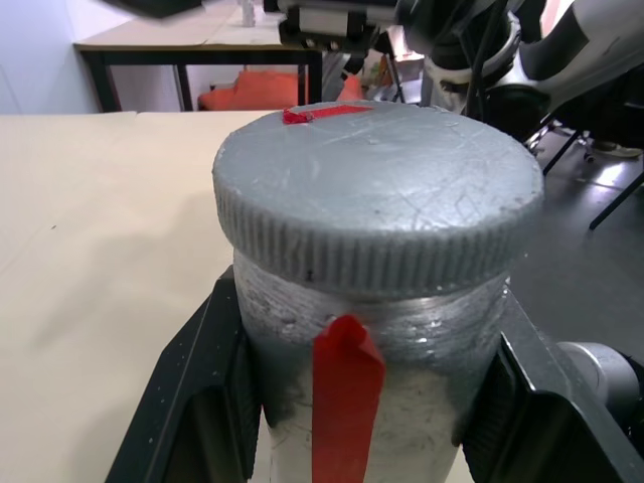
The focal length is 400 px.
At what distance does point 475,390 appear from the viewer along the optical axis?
6.5cm

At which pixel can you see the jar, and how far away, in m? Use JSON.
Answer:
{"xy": [404, 422], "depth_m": 0.062}

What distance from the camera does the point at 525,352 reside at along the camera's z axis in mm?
62

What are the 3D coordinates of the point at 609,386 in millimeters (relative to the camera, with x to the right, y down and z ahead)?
(218, 110, 297)

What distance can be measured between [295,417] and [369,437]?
0.01 meters

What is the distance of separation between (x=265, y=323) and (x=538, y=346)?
44 millimetres

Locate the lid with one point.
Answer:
(378, 190)

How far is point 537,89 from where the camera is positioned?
0.31 meters

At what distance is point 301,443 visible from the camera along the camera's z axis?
0.232 ft

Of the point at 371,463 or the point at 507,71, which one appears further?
the point at 507,71

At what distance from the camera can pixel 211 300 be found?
7.1 cm

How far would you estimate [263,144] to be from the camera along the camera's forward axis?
64 millimetres

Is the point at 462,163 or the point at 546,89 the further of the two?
the point at 546,89

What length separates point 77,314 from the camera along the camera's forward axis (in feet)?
0.96

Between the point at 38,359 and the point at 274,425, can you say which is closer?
the point at 274,425

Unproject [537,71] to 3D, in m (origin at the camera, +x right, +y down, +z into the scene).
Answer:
(0.167, -0.132, 0.303)

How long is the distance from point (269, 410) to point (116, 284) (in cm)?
29.2

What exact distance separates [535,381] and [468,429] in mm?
21

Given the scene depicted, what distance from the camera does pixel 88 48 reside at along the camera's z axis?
105.3cm
